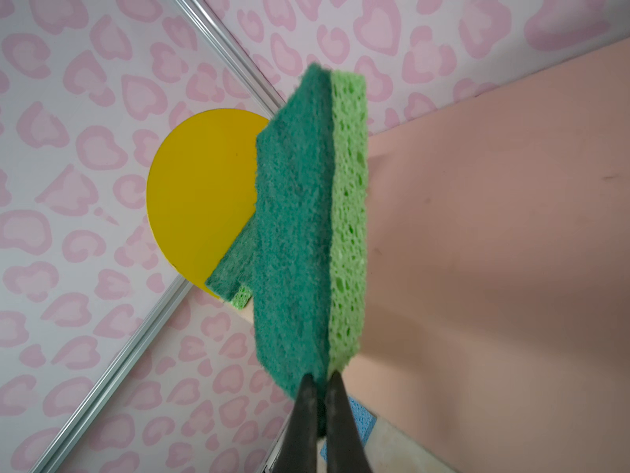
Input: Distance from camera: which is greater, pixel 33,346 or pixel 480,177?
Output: pixel 33,346
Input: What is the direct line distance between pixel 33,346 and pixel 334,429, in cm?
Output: 62.4
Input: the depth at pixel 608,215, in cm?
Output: 9.3
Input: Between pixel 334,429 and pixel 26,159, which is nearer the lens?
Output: pixel 334,429
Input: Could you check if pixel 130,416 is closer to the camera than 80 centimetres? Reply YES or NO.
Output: YES.
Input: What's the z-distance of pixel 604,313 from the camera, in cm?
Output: 7.9
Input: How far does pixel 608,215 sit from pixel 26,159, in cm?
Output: 66.2
